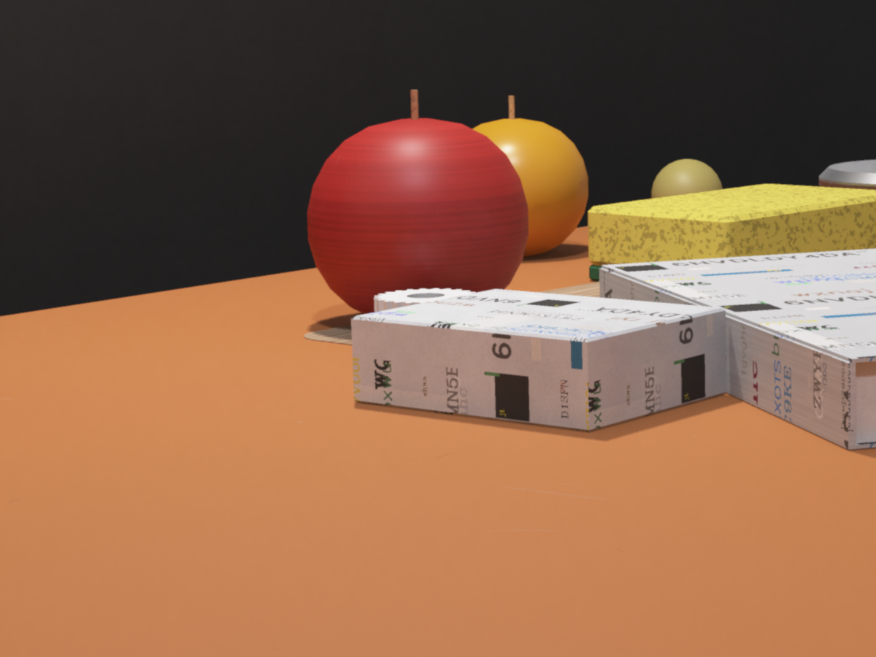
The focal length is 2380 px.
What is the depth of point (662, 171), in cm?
110.7
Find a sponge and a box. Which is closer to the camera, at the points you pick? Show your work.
Sponge: pixel (731, 225), depth ≈ 89.2 cm
Box: pixel (540, 358), depth ≈ 64.9 cm
Depths: 64.9 < 89.2
Closer to the camera: box
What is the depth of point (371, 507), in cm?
56.1
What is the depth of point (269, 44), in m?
1.216
